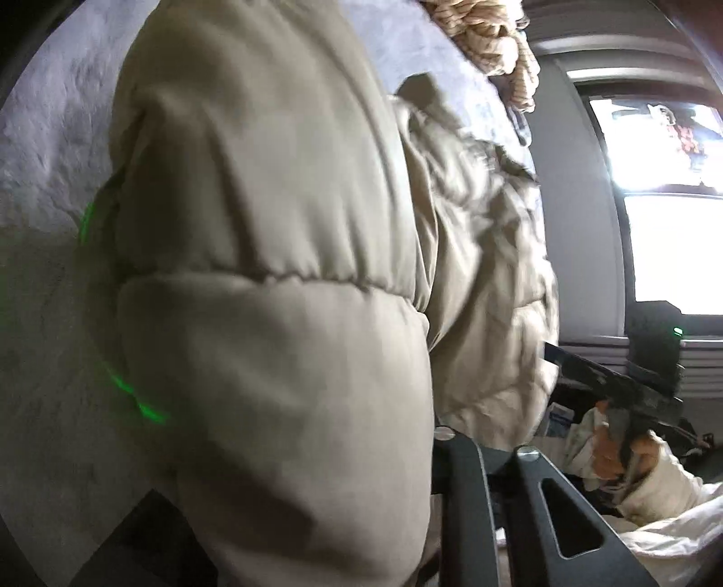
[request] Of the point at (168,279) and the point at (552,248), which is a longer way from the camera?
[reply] The point at (552,248).
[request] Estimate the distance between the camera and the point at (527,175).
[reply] 26.5 cm.
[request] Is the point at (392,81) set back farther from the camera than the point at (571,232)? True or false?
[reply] False.
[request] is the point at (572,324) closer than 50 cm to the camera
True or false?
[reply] False.
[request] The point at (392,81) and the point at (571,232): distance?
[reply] 116.9 cm.
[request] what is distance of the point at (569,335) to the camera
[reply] 102.2 cm.
